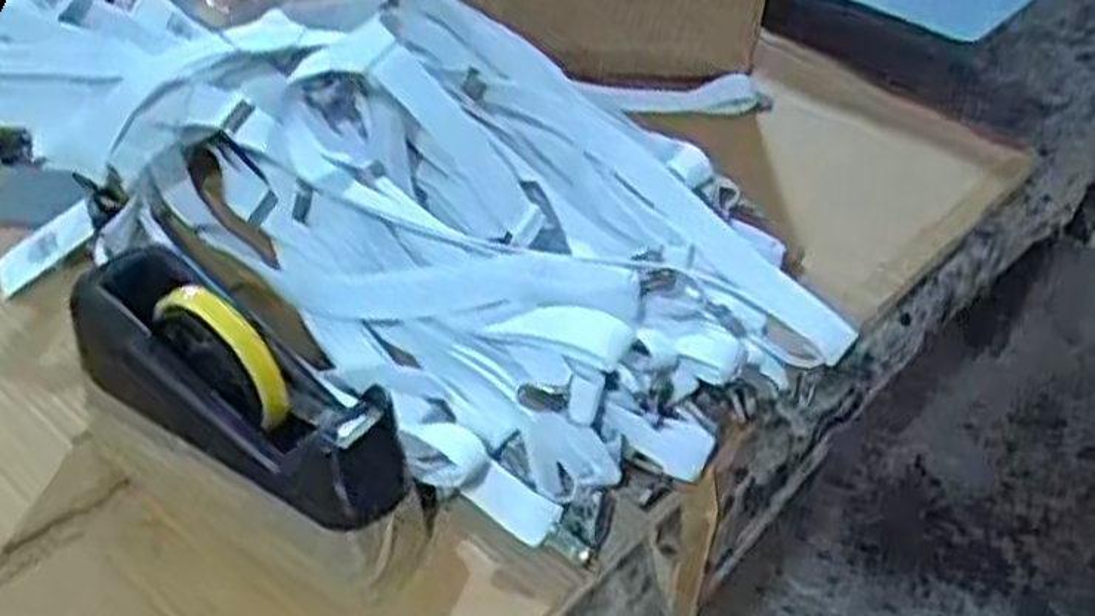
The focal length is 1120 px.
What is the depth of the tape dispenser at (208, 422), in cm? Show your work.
Edge pixels: (77, 282), (406, 496)
Real size ≈ 19.4 cm
Apparent size = √((406 - 77)² + (496 - 282)²) = 392 px
Distance from the camera = focal length × real size / apparent size = 1120 × 19.4 / 392 = 55.4 cm
